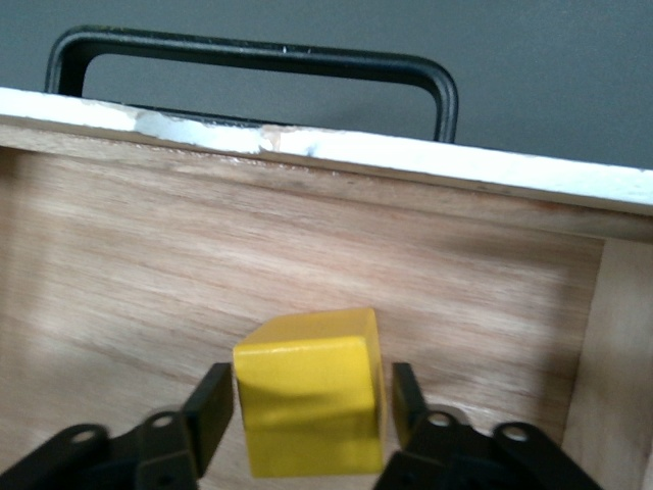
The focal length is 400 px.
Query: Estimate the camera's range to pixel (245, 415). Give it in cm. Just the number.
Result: 13.4
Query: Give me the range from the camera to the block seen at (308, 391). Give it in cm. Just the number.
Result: 13.1
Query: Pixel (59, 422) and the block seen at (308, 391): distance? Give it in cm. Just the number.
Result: 16.5
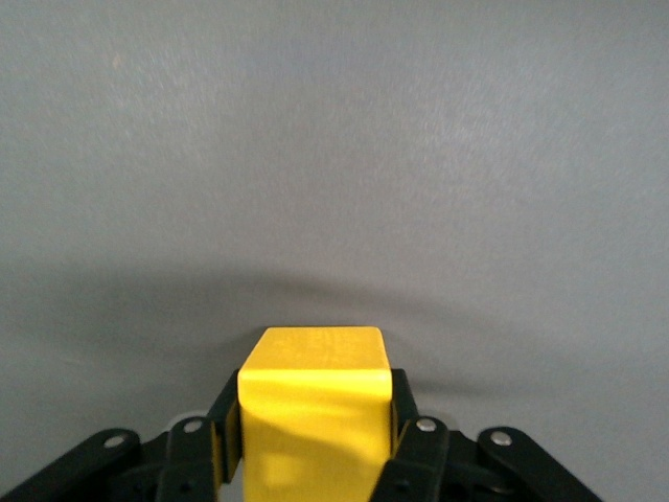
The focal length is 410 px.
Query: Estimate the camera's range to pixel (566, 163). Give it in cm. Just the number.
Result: 18.1
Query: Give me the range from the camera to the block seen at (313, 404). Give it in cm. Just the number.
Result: 13.0
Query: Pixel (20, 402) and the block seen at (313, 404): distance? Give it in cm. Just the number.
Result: 14.8
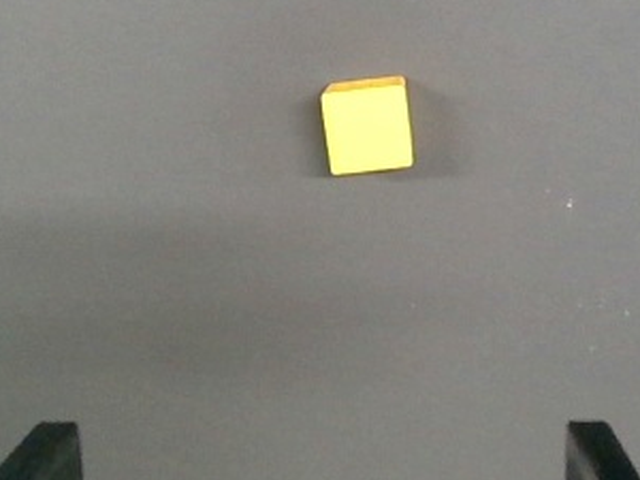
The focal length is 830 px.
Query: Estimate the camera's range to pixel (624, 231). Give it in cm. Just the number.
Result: 54.7
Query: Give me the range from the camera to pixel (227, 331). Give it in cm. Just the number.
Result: 59.5
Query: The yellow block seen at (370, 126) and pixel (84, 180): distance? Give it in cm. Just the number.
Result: 20.8
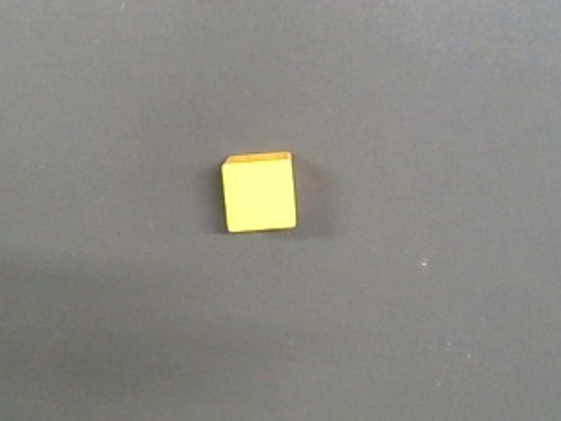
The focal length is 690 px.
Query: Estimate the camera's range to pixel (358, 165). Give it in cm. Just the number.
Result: 54.2
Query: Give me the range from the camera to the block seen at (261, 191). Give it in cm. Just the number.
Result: 49.7
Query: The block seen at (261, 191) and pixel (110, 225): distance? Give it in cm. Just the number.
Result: 13.8
